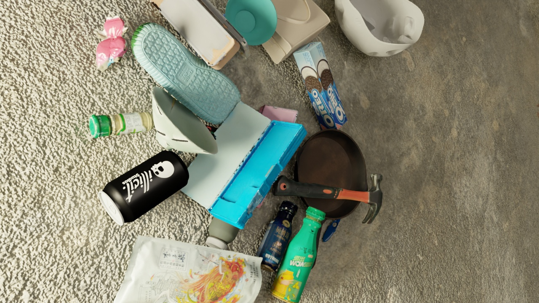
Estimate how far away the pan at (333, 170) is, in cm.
96.7
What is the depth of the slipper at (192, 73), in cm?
78.9
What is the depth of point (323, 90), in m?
0.95
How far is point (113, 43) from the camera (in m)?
0.70
